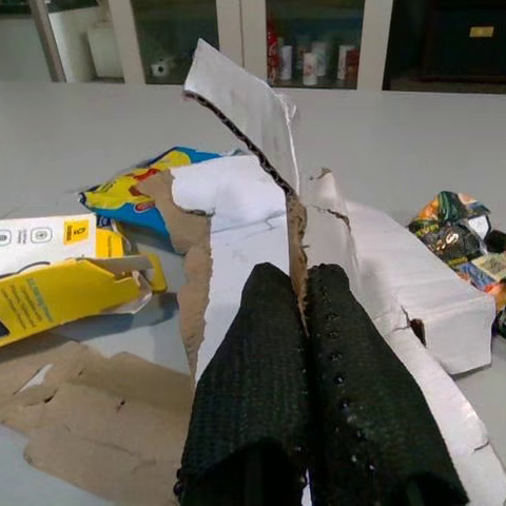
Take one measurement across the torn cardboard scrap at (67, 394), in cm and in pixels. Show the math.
Real span ≈ 5.9 cm
Opposite edges: (40, 468), (86, 347)
Span in the image = √((86 - 40)² + (468 - 347)²) = 129 px
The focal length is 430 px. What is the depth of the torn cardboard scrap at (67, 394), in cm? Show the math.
Distance from the camera = focal length · real span / span in the image = 430 · 5.9 / 129 = 19.7 cm
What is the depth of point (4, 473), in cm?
16.7
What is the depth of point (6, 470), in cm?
16.9
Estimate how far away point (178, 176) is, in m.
0.28
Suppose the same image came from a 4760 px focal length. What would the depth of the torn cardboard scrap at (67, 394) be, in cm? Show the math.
Distance from the camera = focal length · real span / span in the image = 4760 · 5.9 / 129 = 217.7 cm
